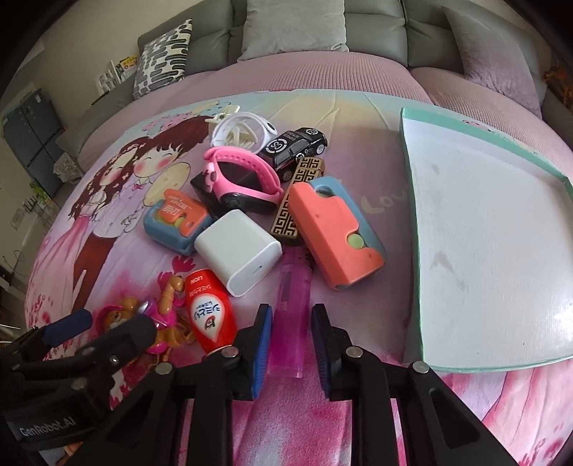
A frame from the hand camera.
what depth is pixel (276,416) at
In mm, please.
94 mm.
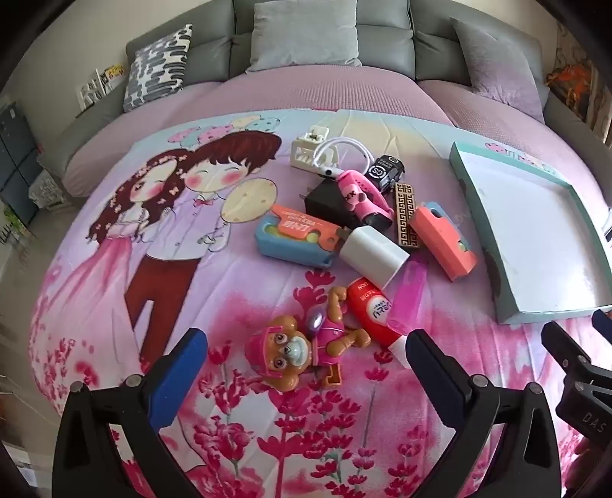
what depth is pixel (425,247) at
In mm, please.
193 mm.
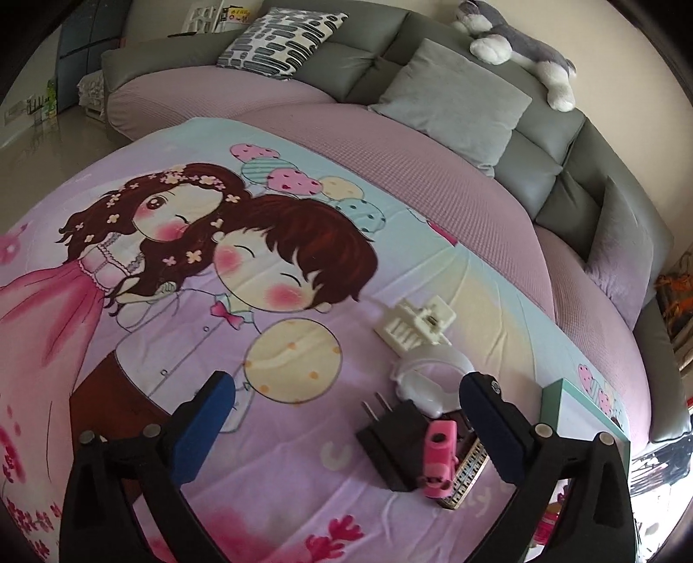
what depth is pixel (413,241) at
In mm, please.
289 mm.
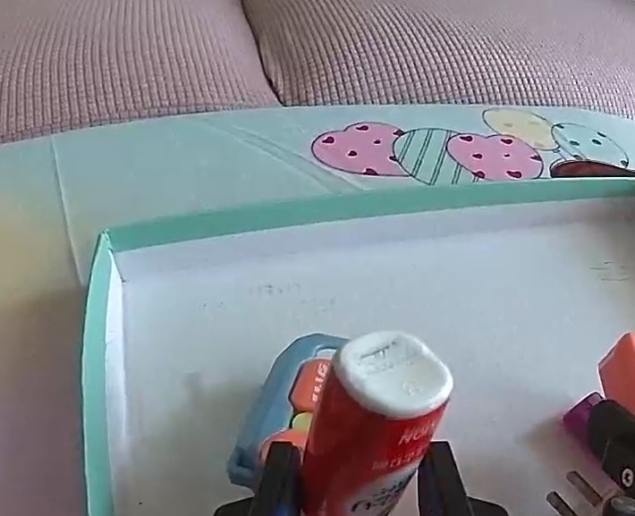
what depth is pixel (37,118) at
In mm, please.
361 mm.
